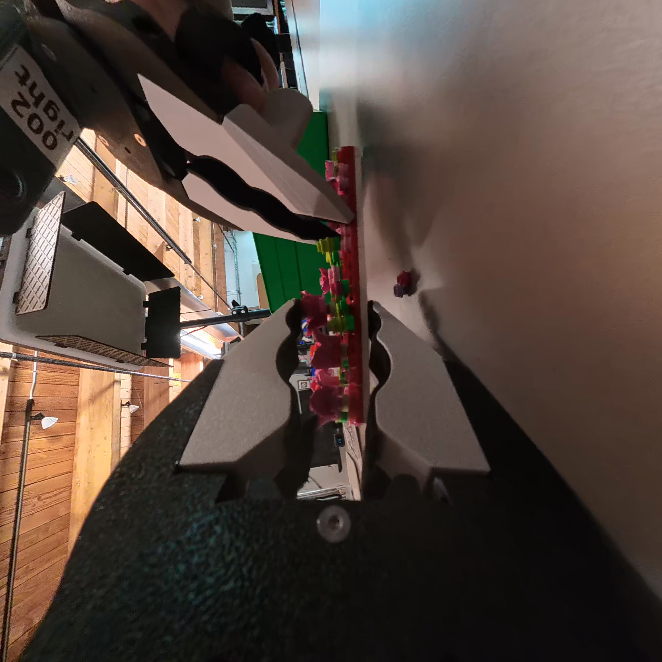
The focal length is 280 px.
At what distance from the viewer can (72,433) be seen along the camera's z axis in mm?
2983

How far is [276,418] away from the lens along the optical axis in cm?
7.3

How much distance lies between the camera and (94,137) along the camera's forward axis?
388.6 centimetres

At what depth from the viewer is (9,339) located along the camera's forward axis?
0.362m

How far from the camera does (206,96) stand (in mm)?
108

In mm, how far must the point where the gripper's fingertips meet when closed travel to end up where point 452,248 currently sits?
73

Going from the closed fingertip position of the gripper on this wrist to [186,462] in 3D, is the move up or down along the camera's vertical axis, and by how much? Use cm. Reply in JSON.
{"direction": "down", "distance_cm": 4.5}

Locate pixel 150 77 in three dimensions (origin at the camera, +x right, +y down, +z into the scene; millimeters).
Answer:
(-72, -101, 111)

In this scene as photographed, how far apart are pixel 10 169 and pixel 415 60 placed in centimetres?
18.0

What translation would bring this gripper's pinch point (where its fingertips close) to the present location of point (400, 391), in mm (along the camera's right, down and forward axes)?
(20, 33, -70)

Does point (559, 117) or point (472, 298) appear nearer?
point (559, 117)

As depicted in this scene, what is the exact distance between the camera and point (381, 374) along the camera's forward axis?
0.101 metres

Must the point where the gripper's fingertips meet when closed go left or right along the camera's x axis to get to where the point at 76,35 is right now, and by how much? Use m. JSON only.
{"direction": "left", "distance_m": 0.101}

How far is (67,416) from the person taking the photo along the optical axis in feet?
9.643

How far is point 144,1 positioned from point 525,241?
174 mm

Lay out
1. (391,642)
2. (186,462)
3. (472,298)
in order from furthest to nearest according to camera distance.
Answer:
(472,298), (186,462), (391,642)

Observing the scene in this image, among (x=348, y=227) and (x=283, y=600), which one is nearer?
(x=283, y=600)

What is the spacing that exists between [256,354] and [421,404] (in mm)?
55

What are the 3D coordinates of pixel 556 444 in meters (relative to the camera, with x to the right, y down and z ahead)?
(0.050, 0.025, 0.062)

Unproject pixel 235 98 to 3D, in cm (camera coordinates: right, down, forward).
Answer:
(-3.9, -9.6, 11.5)

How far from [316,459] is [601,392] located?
2926mm

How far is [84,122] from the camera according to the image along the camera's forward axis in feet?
0.509

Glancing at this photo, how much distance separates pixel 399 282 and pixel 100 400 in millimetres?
4055

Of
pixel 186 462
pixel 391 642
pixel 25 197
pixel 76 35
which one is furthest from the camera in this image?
pixel 25 197

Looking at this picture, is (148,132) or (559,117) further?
(148,132)

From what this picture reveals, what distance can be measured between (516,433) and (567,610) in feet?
0.116

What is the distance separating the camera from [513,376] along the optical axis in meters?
0.072
